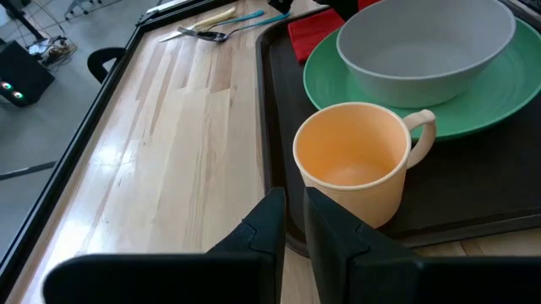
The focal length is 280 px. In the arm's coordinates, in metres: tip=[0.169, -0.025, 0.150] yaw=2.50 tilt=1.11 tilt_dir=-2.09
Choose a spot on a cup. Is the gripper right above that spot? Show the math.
Cup: pixel (353, 154)
Where the gripper would land: below the image
Offset right in the image ≈ 0.041 m
Offset up in the image ≈ 0.123 m
Image right, in the arm's axes = (cos(yaw), sin(yaw)) = (cos(2.50), sin(2.50)) = (-0.801, 0.598)
Image up, in the arm's axes = (-sin(yaw), cos(yaw)) = (-0.598, -0.801)
Move = offset right * image right + offset up * image up = 0.041 * (-0.801, 0.598) + 0.123 * (-0.598, -0.801) = (-0.106, -0.074) m
Target = tip + move = (0.169, -0.025) + (-0.106, -0.074) = (0.063, -0.099) m
Distance to move = sqrt((-0.106)^2 + (-0.074)^2) = 0.129 m
Lined up (within 0.02 m)? 0.129 >= 0.02, so no
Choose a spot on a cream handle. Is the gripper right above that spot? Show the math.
Cream handle: pixel (423, 117)
Where the gripper would land: below the image
Offset right in the image ≈ 0.096 m
Offset up in the image ≈ 0.110 m
Image right, in the arm's axes = (cos(yaw), sin(yaw)) = (cos(2.50), sin(2.50)) = (-0.801, 0.598)
Image up, in the arm's axes = (-sin(yaw), cos(yaw)) = (-0.598, -0.801)
Move = offset right * image right + offset up * image up = 0.096 * (-0.801, 0.598) + 0.110 * (-0.598, -0.801) = (-0.143, -0.031) m
Target = tip + move = (0.169, -0.025) + (-0.143, -0.031) = (0.026, -0.056) m
Distance to move = sqrt((-0.143)^2 + (-0.031)^2) = 0.146 m
Lined up (within 0.02 m)? 0.146 >= 0.02, so no
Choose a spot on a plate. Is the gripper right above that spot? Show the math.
Plate: pixel (505, 85)
Where the gripper would land: below the image
Offset right in the image ≈ 0.209 m
Offset up in the image ≈ 0.183 m
Image right, in the arm's axes = (cos(yaw), sin(yaw)) = (cos(2.50), sin(2.50)) = (-0.801, 0.598)
Image up, in the arm's axes = (-sin(yaw), cos(yaw)) = (-0.598, -0.801)
Move = offset right * image right + offset up * image up = 0.209 * (-0.801, 0.598) + 0.183 * (-0.598, -0.801) = (-0.277, -0.022) m
Target = tip + move = (0.169, -0.025) + (-0.277, -0.022) = (-0.108, -0.047) m
Distance to move = sqrt((-0.277)^2 + (-0.022)^2) = 0.278 m
Lined up (within 0.02 m)? 0.278 >= 0.02, so no
